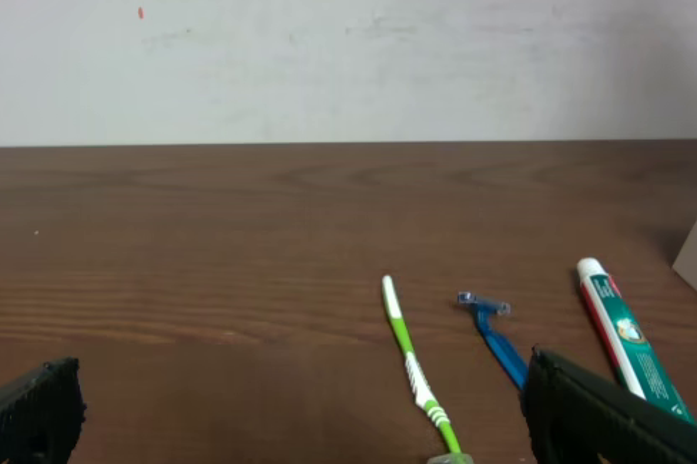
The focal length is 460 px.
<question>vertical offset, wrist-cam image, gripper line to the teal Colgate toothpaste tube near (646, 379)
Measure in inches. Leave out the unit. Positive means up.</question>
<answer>-5.3</answer>
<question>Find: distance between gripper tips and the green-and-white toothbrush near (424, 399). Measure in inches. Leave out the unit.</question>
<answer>8.1</answer>
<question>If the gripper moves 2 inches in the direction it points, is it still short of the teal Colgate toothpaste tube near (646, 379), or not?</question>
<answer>yes</answer>
